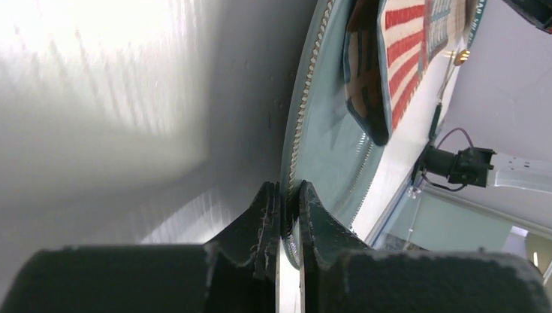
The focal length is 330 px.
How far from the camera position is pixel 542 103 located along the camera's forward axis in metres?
0.864

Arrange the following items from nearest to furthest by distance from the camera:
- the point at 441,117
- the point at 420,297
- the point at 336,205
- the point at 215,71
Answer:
the point at 420,297, the point at 215,71, the point at 336,205, the point at 441,117

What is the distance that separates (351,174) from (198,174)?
15.0 centimetres

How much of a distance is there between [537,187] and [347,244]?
764 millimetres

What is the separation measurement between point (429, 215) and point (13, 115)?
129.7 centimetres

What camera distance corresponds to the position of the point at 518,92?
34.98 inches

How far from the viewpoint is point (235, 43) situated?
0.120 meters

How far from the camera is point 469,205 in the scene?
107.2 cm

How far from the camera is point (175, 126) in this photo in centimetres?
11.2

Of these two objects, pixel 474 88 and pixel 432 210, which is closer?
pixel 474 88

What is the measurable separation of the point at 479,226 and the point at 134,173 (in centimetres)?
125.9

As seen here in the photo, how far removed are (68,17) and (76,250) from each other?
0.220ft

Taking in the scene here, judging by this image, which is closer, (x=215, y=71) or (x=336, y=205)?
(x=215, y=71)

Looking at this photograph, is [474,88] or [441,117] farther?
[474,88]

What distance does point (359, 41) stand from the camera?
16.1 centimetres

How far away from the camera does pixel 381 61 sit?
0.155m

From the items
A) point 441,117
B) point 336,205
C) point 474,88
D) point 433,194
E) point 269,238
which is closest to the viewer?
point 269,238

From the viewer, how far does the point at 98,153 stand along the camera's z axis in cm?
9.5

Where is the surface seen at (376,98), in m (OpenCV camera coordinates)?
(0.054, -0.030, 0.170)

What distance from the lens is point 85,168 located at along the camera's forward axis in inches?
3.69

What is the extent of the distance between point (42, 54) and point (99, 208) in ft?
0.150

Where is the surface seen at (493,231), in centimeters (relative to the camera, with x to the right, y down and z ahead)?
(74.1, 25.4, 106.2)

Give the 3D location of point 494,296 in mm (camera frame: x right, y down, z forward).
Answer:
(21, 13, 29)
